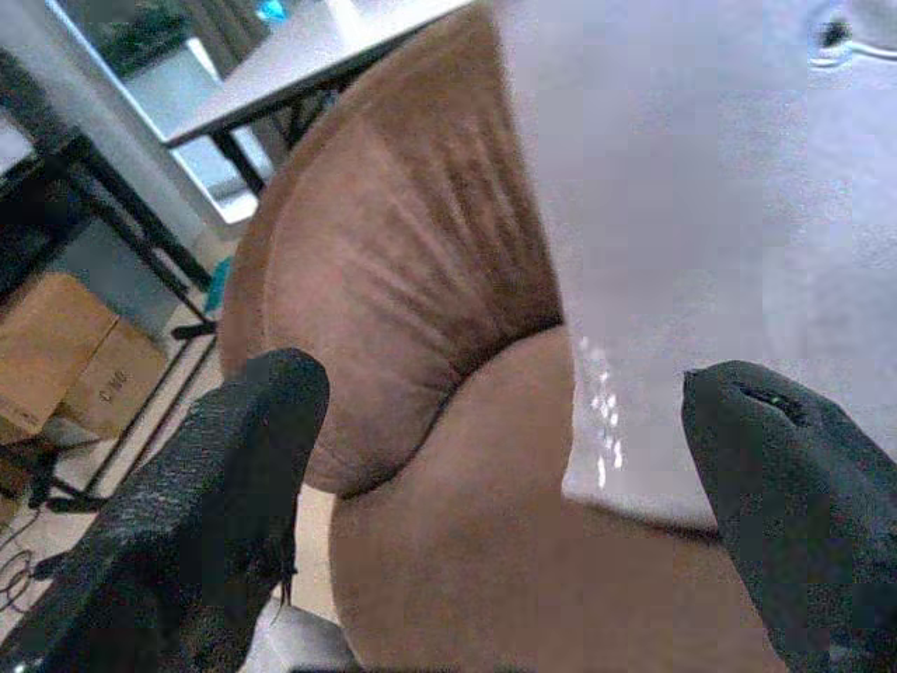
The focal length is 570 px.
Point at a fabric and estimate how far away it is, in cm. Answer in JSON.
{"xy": [390, 260], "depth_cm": 66.9}
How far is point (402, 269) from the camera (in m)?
0.676
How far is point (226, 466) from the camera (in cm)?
6.5
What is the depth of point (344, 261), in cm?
64.4
